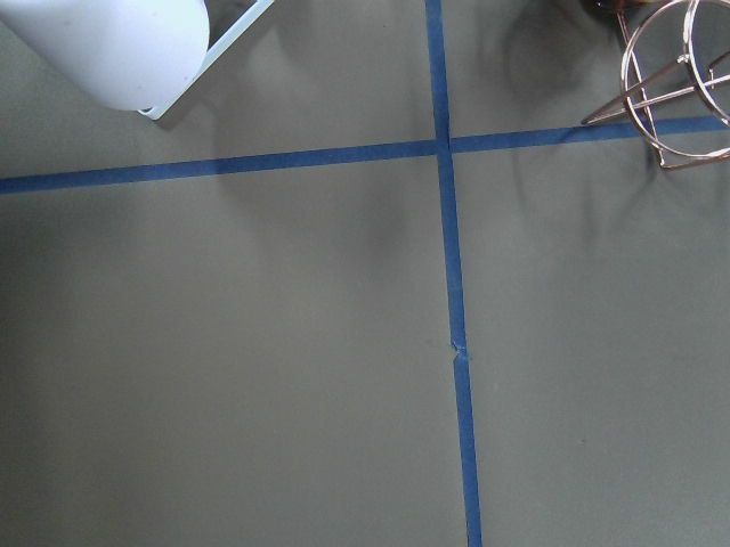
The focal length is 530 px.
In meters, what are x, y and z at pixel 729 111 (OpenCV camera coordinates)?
(0.235, -0.107, 0.341)

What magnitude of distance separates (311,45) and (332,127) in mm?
53

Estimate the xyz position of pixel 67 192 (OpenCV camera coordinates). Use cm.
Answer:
(-19.3, -5.5, 34.3)

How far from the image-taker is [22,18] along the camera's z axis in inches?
7.18

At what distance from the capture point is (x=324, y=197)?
0.344m

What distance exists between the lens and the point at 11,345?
350mm

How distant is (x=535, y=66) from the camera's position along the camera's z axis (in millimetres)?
339

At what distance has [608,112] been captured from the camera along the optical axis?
1.121 ft

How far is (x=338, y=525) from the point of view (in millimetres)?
360

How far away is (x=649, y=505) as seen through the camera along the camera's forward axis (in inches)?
14.15

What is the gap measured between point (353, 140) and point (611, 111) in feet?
0.551

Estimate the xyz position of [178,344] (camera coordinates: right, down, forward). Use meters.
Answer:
(-0.124, 0.045, 0.351)

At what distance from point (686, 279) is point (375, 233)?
0.678 ft

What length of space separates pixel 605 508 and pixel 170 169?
36.8 cm

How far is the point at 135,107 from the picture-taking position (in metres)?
0.253

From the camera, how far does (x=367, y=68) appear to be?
338 mm

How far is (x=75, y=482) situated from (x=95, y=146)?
0.738ft

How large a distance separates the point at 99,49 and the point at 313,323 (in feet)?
0.654
